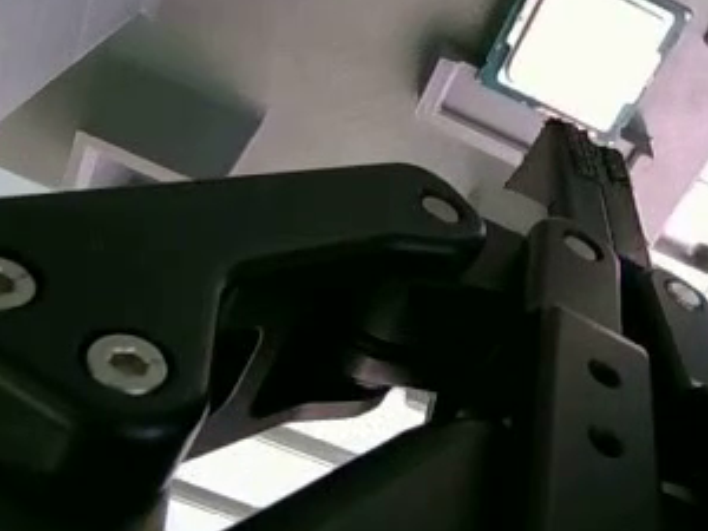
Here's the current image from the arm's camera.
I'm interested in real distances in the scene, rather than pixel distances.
How far apart, point to point, are point <277, 27> and point <697, 494>?
Answer:
roughly 7in
How far apart, point to point, are point <402, 482> and point <199, 130>?
Answer:
roughly 7in
How far apart, point to point, are point <244, 128> and point <633, 79>?
Answer:
roughly 4in
Tell me the distance from the camera to point <199, 130>.
Answer:
roughly 9in
